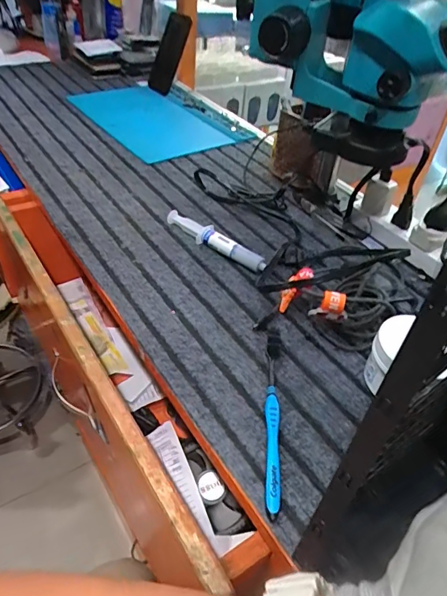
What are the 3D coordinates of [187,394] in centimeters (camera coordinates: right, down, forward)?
(-3.4, 8.9, 41.7)

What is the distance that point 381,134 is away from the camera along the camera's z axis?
55.6cm

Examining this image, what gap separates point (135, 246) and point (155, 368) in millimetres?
201

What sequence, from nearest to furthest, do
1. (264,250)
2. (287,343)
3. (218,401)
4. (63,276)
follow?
(218,401)
(287,343)
(264,250)
(63,276)

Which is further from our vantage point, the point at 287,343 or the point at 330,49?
the point at 330,49

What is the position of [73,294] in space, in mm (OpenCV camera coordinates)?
(-258, -5, 771)

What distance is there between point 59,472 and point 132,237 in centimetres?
79.1

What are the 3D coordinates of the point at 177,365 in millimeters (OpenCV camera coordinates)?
(-45, 66, 437)

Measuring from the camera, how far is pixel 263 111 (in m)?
1.50

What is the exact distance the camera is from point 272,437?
0.38m

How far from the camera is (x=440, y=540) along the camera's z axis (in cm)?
19.6

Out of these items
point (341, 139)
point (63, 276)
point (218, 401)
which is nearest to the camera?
point (218, 401)

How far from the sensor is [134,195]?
0.67m

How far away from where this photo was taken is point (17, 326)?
1.25 metres

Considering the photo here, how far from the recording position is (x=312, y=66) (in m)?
0.59

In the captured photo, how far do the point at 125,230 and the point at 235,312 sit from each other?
21.4 cm

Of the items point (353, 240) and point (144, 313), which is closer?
point (144, 313)

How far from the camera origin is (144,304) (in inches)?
19.71

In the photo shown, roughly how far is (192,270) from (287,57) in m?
0.28

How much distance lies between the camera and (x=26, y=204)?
69.3cm

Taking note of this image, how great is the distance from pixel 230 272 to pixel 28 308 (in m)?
0.55

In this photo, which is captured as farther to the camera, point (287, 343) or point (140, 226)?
point (140, 226)

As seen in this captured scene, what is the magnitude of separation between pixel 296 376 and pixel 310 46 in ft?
1.38
